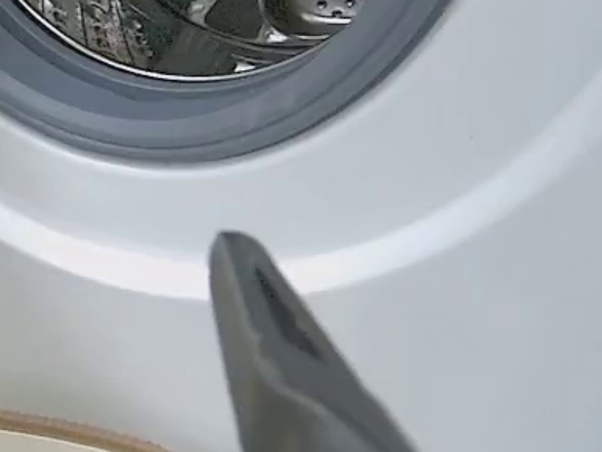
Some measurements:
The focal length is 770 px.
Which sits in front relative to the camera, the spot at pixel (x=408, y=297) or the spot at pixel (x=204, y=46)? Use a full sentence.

Of the spot at pixel (x=408, y=297) and the spot at pixel (x=204, y=46), the shallower in depth is the spot at pixel (x=408, y=297).

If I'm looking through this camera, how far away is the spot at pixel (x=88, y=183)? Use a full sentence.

Relative to the camera, the spot at pixel (x=88, y=183) sits at a depth of 0.448 meters.

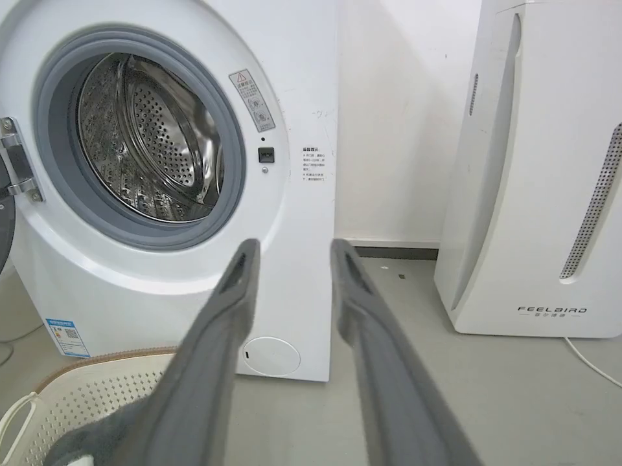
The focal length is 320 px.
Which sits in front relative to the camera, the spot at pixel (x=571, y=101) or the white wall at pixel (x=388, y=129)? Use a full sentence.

Of the spot at pixel (x=571, y=101) and the white wall at pixel (x=388, y=129), the shallower in depth is the spot at pixel (x=571, y=101).

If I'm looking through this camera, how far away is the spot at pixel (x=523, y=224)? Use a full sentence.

Relative to the camera, the spot at pixel (x=523, y=224) sits at a depth of 0.598 meters.

